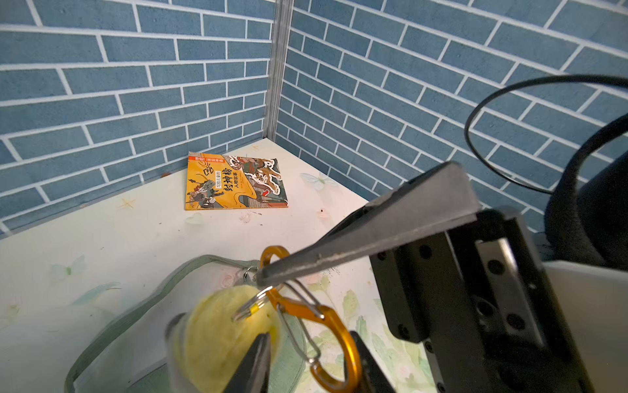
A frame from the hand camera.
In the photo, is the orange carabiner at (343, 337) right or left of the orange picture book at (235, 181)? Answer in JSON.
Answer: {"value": "right"}
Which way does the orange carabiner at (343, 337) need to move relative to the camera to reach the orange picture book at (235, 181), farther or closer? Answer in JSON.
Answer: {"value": "farther"}
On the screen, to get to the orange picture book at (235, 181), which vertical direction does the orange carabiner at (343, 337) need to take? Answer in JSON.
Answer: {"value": "up"}
